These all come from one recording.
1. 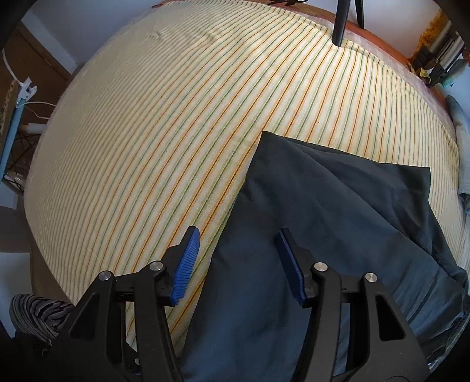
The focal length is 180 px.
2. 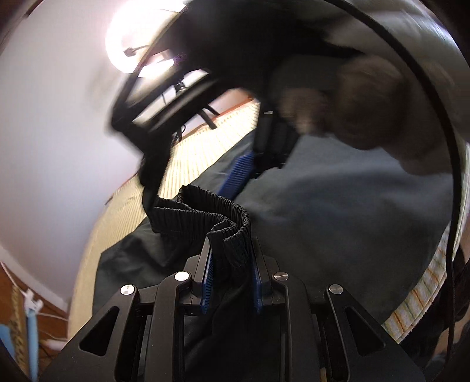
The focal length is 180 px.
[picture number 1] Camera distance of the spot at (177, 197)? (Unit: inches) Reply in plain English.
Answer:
Roughly 4.9 in.
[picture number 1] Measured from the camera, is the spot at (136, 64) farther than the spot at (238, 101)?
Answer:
yes
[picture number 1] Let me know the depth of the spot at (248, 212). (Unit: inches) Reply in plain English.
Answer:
Depth: 4.8 in.
